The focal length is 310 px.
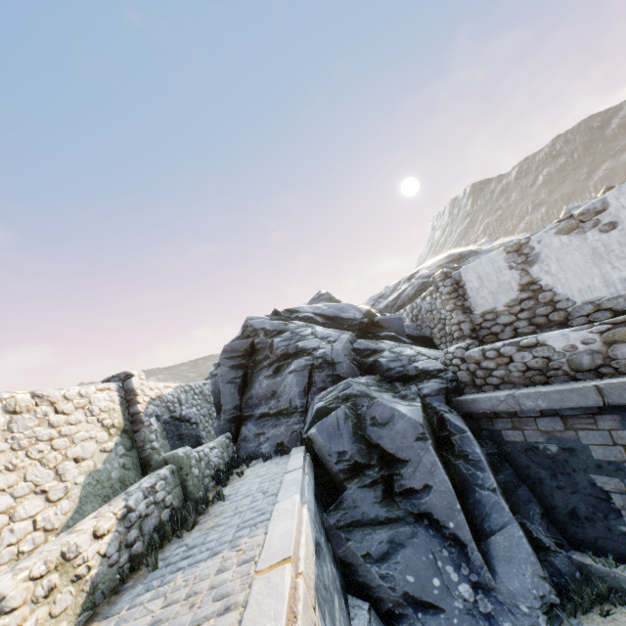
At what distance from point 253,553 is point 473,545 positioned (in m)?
4.42

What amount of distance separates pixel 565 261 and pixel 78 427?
9638 mm

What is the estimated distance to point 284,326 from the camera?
11.1m

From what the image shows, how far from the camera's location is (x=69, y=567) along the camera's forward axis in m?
3.50

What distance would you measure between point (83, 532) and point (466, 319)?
8596 millimetres

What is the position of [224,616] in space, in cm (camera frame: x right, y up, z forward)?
(-76, -262, 270)

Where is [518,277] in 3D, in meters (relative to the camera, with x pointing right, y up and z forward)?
(4.66, 0.81, 7.09)

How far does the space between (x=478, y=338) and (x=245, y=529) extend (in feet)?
22.7

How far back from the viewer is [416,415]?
7.04m

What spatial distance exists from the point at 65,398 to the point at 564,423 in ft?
29.4

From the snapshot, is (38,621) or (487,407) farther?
(487,407)

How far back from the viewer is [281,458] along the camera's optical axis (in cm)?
812

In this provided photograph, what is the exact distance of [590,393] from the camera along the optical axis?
5273 mm

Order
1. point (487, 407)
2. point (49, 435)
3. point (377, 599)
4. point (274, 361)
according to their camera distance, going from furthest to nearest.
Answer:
point (274, 361) → point (487, 407) → point (377, 599) → point (49, 435)

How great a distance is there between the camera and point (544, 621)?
4.92 metres

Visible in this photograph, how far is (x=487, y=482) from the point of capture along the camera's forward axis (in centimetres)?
621

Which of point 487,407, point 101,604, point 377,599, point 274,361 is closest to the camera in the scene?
point 101,604

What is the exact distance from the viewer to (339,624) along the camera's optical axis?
4.27 m

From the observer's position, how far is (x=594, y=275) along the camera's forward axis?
5.93 meters

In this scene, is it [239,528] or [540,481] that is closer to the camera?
[239,528]

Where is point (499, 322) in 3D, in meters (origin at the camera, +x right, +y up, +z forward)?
(4.57, -0.23, 7.68)

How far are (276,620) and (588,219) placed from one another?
7.60 meters

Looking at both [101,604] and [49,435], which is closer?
[101,604]
